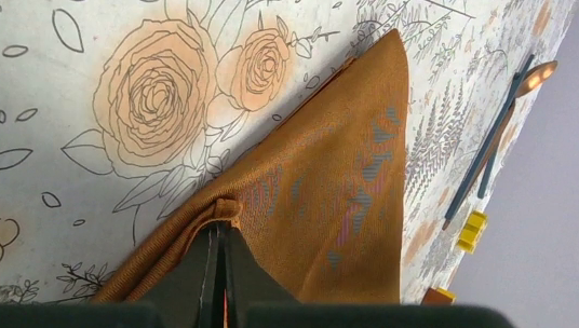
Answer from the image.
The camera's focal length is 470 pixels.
The additional distance from the camera to point <411, 14>, beyond point <206, 274>, is 13 cm.
In camera coordinates, point <103, 23> has a depth of 9 cm.
Point <459, 31> sits deeper in the scene than point <223, 36>, by 17 cm.
Point <534, 150> appears at a camera distance of 78 cm.
Judging by eye, point <143, 130> is 11 cm from the camera.
